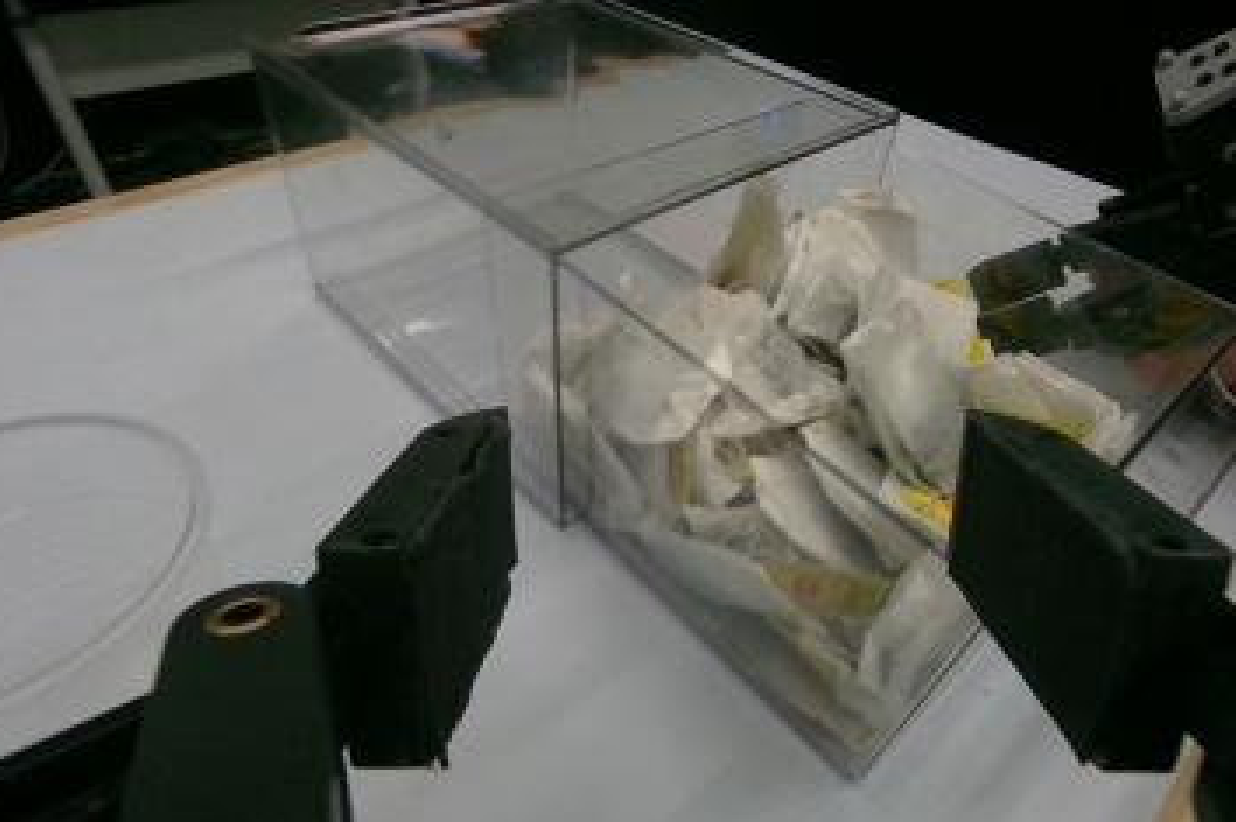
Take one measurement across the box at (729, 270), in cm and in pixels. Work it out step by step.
Real size ~ 19.1 cm
Edge pixels: (529, 499), (877, 101)
Size in the image = sqrt((877 - 529)**2 + (499 - 101)**2) = 529 px
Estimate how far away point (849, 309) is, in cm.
24.8
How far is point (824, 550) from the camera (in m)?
0.190
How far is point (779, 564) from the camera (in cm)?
19.2
